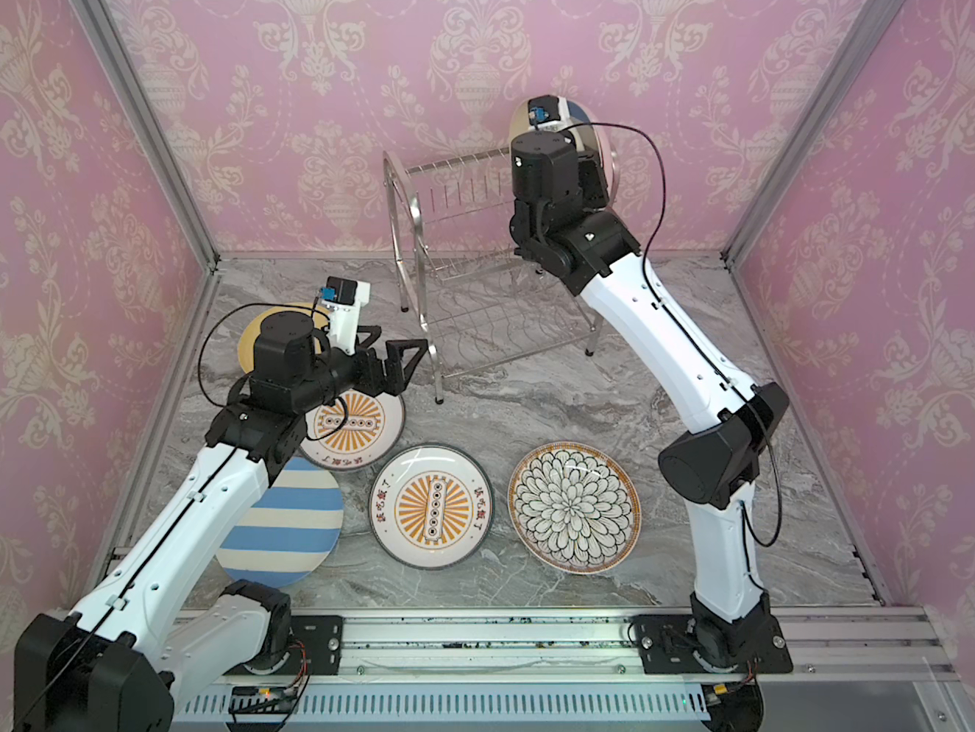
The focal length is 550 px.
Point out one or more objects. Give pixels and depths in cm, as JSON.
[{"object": "small electronics board", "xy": [245, 698], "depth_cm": 74.6}]
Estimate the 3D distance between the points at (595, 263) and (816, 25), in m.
0.690
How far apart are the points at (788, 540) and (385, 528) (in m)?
0.620
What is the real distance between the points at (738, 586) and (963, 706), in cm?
41.5
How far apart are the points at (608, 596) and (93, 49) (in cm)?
115.9
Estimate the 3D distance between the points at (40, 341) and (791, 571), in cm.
113.7
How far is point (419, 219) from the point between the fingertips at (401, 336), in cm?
16.5
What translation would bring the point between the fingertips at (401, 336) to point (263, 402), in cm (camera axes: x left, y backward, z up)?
14.0, 16.2, -6.3
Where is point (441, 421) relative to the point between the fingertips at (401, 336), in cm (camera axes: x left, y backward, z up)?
-5.5, -21.5, -16.3
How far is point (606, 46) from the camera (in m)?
0.908
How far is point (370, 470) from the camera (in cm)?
91.6
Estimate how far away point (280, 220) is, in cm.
120.7
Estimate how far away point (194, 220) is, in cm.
117.9
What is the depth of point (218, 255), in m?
1.274
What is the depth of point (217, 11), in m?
0.870
